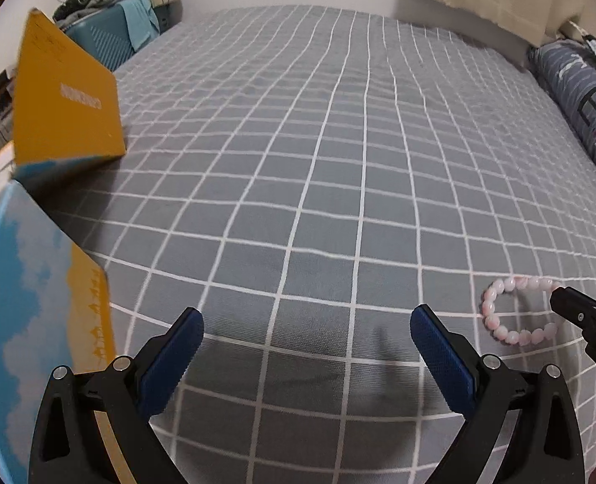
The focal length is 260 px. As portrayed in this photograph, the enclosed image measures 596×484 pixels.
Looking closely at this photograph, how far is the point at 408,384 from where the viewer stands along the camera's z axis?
13.2 centimetres

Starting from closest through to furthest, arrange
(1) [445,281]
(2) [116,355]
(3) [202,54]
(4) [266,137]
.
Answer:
(2) [116,355], (1) [445,281], (4) [266,137], (3) [202,54]

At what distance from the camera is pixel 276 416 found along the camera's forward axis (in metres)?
0.124

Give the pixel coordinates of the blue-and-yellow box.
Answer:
(36, 300)

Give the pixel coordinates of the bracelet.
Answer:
(512, 312)

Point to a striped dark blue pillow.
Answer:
(592, 125)

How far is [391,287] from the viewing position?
17.1 cm

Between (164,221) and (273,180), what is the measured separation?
104 mm

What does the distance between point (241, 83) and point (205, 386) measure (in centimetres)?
42.9

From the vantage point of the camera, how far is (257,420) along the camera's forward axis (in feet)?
0.403

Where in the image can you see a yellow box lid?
[66,95]

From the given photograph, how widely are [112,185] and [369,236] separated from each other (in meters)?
0.278

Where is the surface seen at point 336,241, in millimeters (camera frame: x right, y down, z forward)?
(29, 0, 192)

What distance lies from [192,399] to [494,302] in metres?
0.231

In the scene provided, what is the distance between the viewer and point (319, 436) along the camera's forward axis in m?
0.117

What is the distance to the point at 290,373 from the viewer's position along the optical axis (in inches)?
5.48

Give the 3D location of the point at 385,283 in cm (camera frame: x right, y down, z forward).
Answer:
(6.1, 2.9, 17.2)

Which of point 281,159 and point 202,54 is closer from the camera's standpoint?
point 281,159

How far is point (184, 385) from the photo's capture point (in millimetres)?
132

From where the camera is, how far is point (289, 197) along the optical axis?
21.6 centimetres

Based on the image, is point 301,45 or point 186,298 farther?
point 301,45
